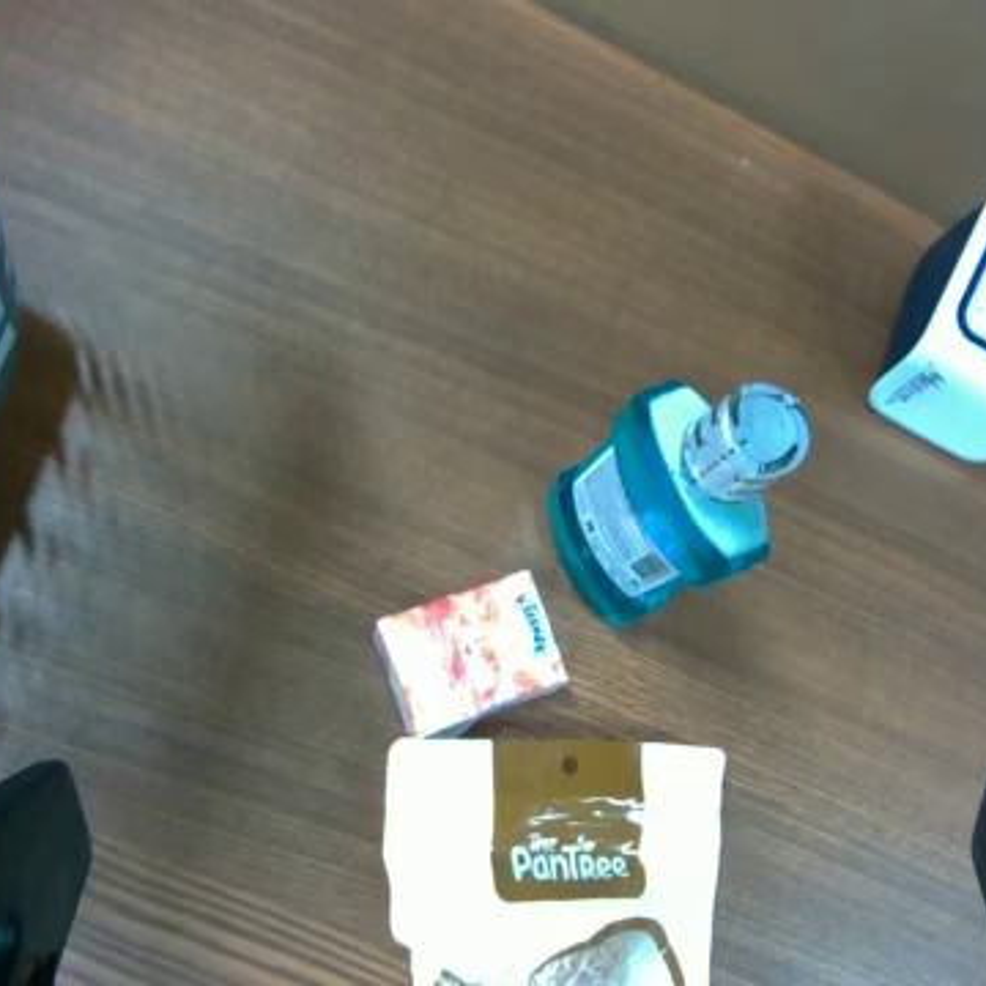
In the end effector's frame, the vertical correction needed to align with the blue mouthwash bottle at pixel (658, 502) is 0.071 m down.
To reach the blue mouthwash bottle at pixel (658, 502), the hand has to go right.
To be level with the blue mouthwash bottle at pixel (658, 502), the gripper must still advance 0.215 m.
